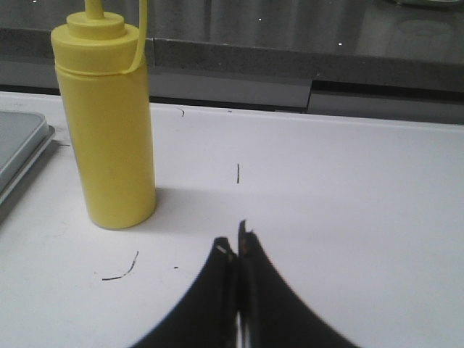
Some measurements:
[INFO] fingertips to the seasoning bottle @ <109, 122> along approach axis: 15.2 cm
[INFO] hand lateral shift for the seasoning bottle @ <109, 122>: 9.0 cm left
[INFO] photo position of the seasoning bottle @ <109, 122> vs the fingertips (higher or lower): higher
